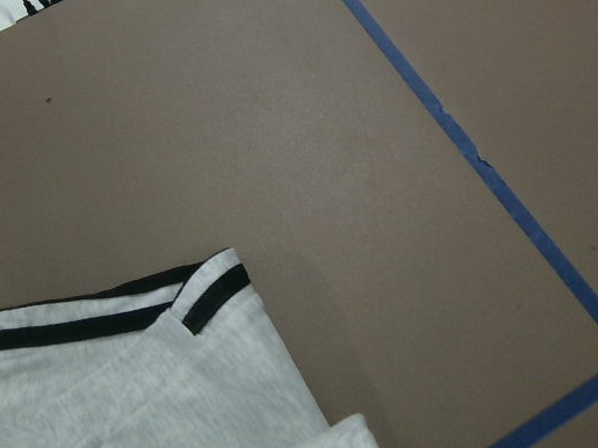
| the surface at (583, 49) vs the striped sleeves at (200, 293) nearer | striped sleeves at (200, 293) |
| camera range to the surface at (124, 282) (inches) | 12.2 |
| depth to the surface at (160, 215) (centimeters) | 32.5 |
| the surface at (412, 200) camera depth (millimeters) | 313 |
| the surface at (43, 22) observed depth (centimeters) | 39.6 |
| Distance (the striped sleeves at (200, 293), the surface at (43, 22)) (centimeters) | 24.9 |
